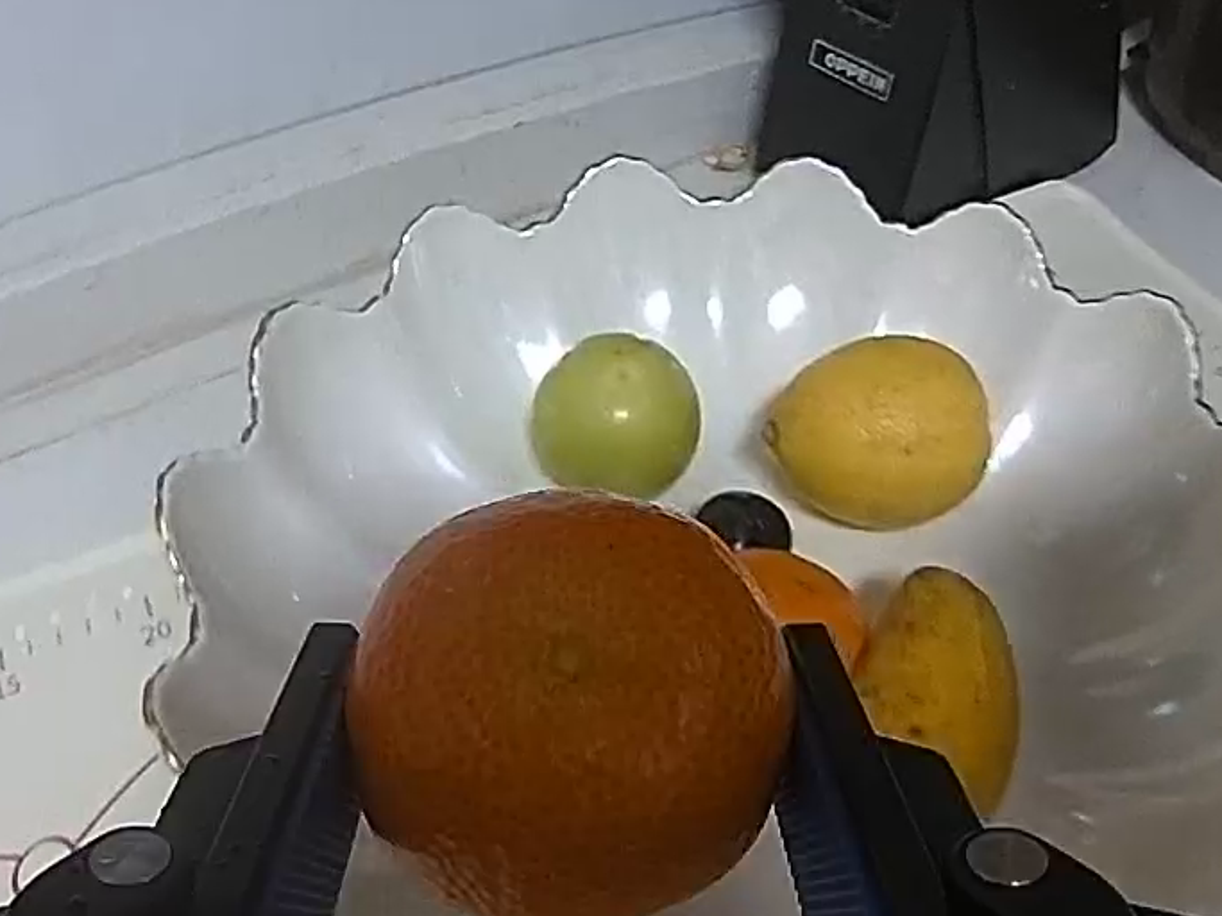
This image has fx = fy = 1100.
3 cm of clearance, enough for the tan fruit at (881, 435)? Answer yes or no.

No

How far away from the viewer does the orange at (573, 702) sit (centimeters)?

Approx. 9.3 cm

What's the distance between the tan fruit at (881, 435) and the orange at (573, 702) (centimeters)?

Approx. 20.8 cm

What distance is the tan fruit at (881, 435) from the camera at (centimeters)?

Approx. 28.3 cm

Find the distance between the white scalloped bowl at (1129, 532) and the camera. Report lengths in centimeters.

Approx. 28.3 cm

